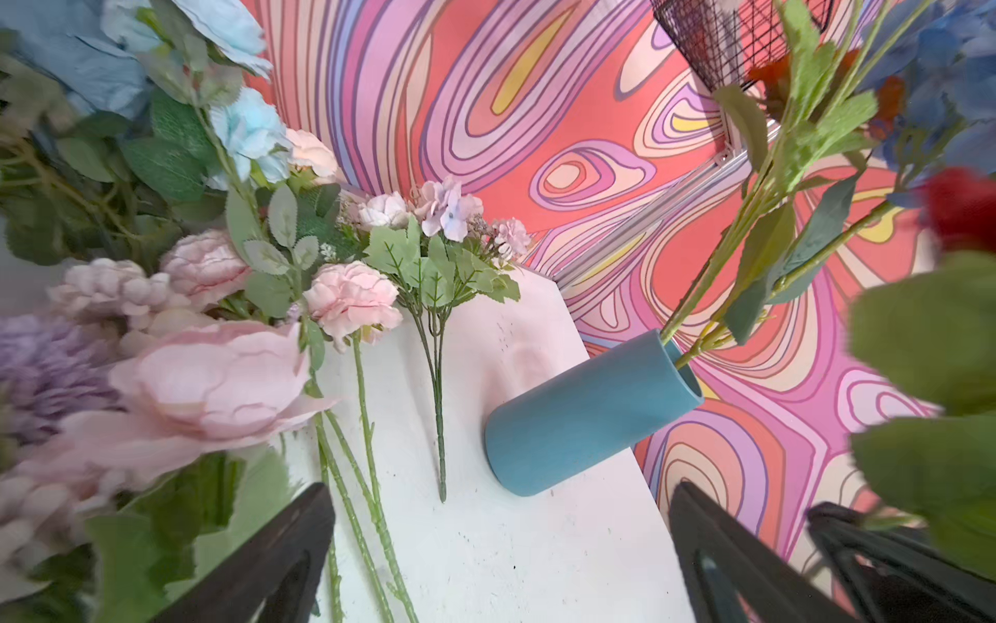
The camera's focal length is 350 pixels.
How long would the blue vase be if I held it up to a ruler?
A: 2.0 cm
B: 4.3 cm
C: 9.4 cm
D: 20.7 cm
D
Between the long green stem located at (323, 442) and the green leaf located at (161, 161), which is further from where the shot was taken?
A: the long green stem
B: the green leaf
A
